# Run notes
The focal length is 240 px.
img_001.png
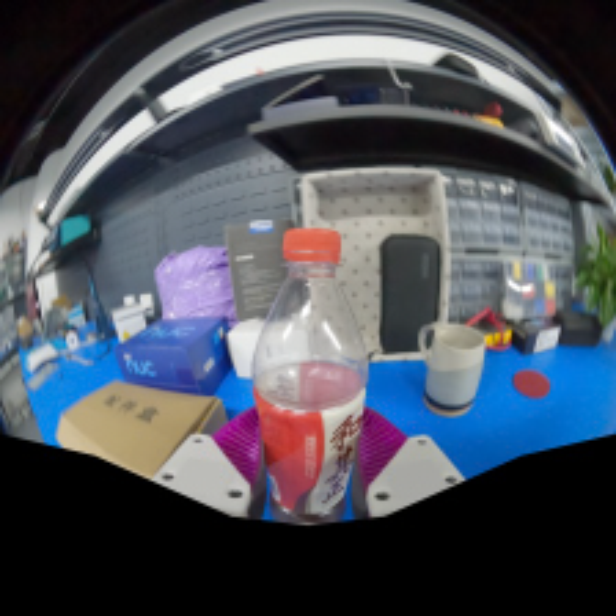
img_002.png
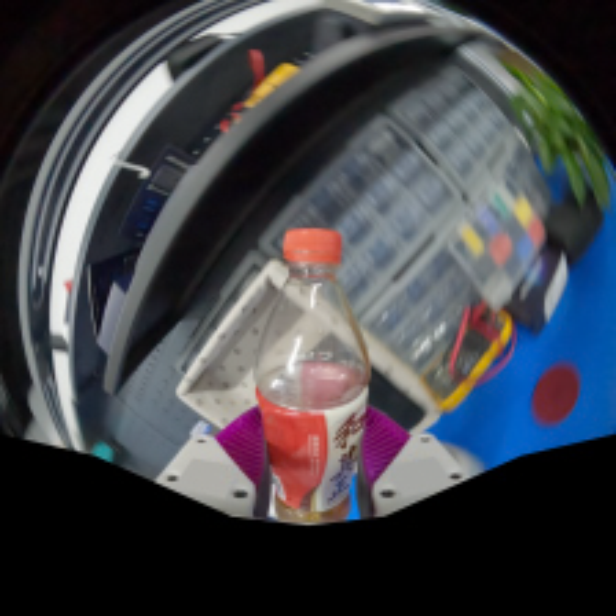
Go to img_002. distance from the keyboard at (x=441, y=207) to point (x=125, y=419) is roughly 127.4 cm
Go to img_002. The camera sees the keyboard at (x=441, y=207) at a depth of 30.5 cm.
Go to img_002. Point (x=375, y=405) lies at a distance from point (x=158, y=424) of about 84.0 cm.
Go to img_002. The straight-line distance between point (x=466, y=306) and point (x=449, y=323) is 4.3 cm.
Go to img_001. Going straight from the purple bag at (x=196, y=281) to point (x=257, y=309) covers 15.6 cm.
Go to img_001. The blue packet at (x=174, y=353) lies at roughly 32.3 cm from the camera.
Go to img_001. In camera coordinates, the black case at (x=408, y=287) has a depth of 38.7 cm.
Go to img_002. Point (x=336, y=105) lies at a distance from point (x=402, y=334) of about 38.5 cm.
